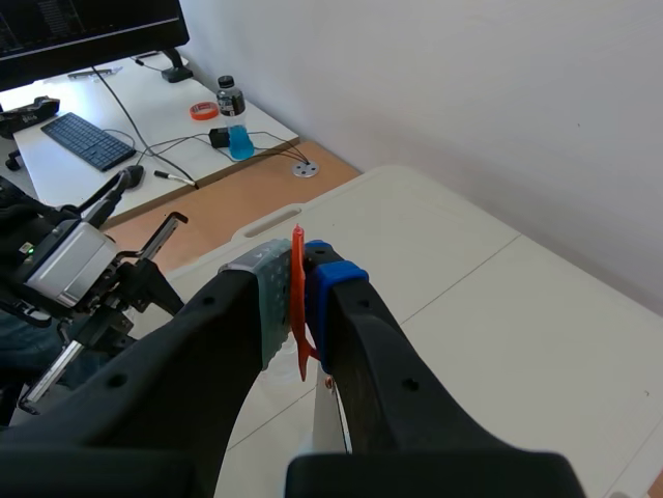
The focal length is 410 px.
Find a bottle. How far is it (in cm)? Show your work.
Position in the image: (231, 98)
Edge pixels: (225, 76), (245, 158)
Span in the image = √((245 - 225)² + (158 - 76)²) = 84 px
Real span ≈ 22.8 cm
Depth = focal length · real span / span in the image = 410 · 22.8 / 84 = 111.3 cm
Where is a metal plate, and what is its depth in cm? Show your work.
Position in the image: (303, 170)
Edge pixels: (292, 170), (319, 170)
Span in the image = 319 - 292 = 27 px
Real span ≈ 7.5 cm
Depth = focal length · real span / span in the image = 410 · 7.5 / 27 = 113.9 cm
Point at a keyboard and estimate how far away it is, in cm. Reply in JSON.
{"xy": [99, 149], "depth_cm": 120.4}
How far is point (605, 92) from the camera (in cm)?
54.3
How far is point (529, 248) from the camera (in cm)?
58.4
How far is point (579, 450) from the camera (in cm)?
39.5
